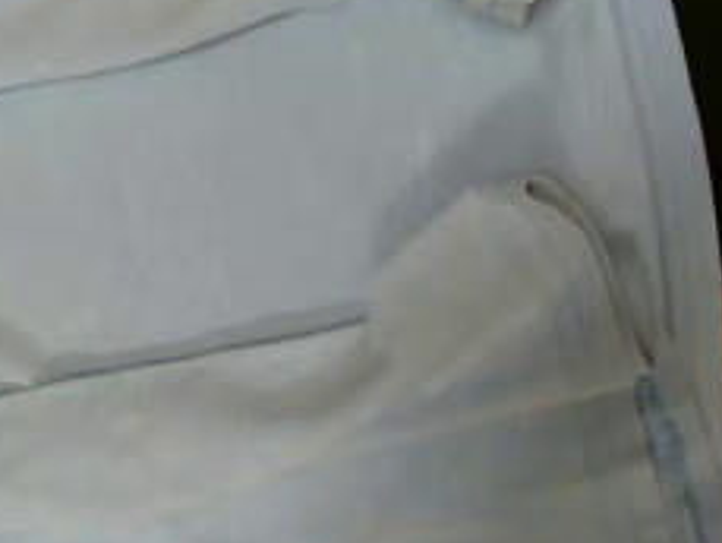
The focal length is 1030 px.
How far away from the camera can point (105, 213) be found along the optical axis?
11.97 inches

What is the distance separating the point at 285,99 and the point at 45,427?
0.127m

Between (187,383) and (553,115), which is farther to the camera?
(187,383)

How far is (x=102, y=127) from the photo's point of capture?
302mm

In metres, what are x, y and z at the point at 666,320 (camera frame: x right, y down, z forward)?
(0.081, 0.013, 0.282)

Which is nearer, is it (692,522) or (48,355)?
(692,522)

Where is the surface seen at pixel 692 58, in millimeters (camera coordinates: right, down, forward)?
(82, -53, 267)

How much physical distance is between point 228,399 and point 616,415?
0.364ft

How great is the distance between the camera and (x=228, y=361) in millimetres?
302

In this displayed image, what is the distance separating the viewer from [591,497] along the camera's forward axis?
290 mm

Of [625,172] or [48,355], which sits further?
[48,355]

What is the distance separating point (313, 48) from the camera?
0.290 m

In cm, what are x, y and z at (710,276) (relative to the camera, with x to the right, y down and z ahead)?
(9.1, 0.2, 27.7)

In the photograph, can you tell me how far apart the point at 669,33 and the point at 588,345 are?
84 millimetres

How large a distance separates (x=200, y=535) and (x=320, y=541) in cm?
3.8

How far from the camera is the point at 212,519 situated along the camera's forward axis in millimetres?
308

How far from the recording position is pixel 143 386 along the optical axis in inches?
12.10

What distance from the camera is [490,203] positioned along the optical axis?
0.283 metres

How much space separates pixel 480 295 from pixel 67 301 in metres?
0.125

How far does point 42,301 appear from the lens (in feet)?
1.017

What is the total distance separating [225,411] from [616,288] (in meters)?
0.117
